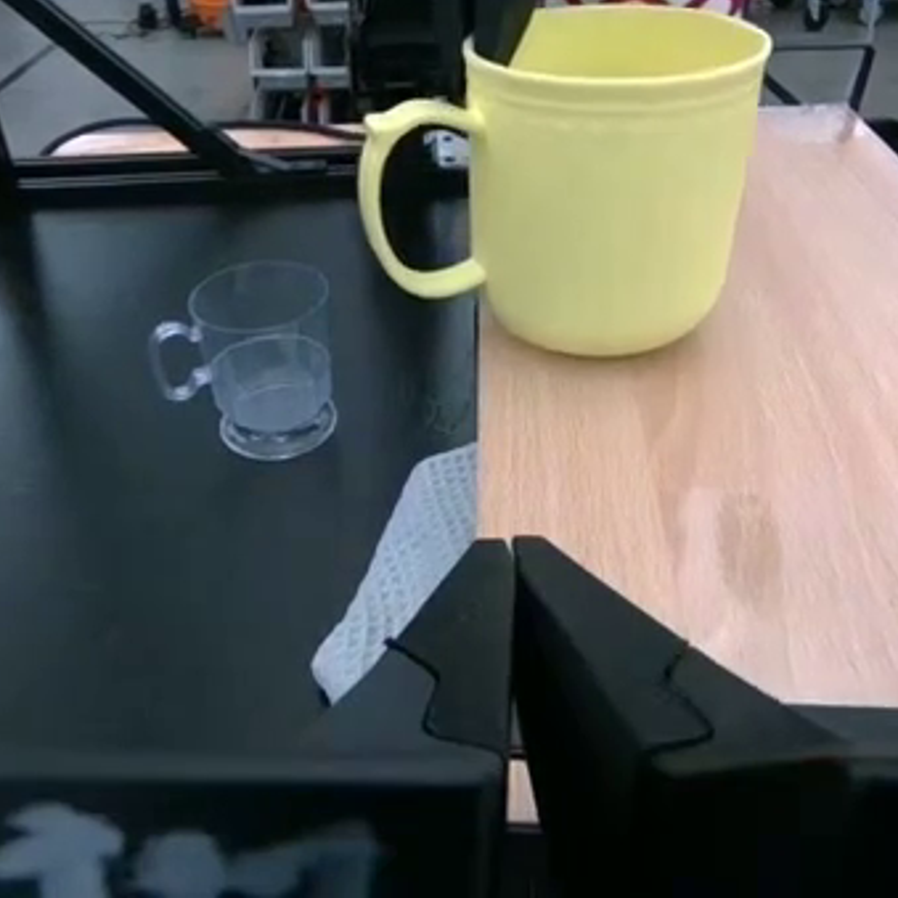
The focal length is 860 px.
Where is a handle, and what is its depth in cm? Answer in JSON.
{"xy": [168, 329], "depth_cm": 51.7}
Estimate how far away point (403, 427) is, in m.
0.476
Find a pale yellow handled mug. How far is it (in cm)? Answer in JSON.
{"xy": [610, 125], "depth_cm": 24.1}
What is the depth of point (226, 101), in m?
2.873
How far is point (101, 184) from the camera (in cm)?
73.5
